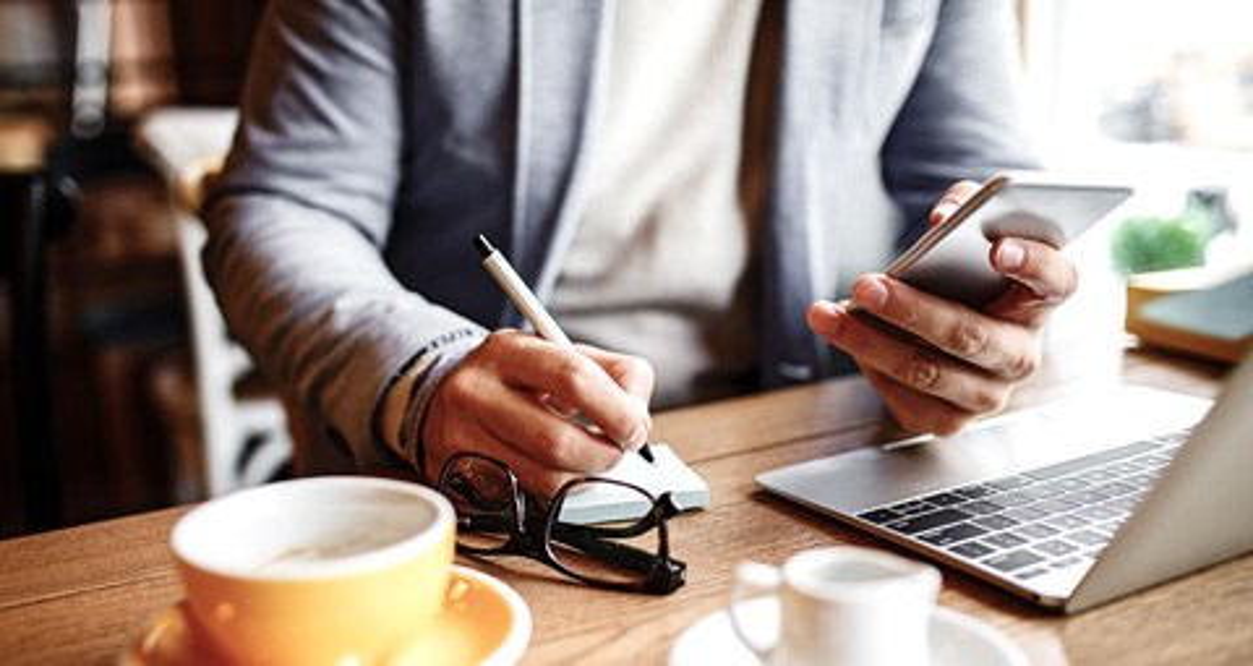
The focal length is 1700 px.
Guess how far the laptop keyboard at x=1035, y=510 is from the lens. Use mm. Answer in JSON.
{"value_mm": 814}
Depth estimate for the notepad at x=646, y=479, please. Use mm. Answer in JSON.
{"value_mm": 875}
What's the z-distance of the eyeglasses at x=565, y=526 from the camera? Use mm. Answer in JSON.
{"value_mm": 808}
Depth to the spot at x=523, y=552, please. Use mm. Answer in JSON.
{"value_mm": 804}
